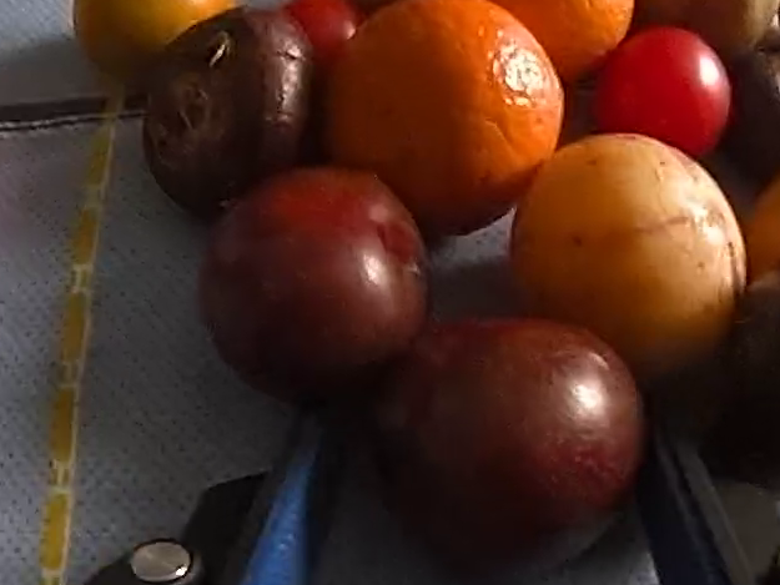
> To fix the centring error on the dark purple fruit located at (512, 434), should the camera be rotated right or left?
Right
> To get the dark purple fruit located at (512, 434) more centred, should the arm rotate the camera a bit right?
Yes
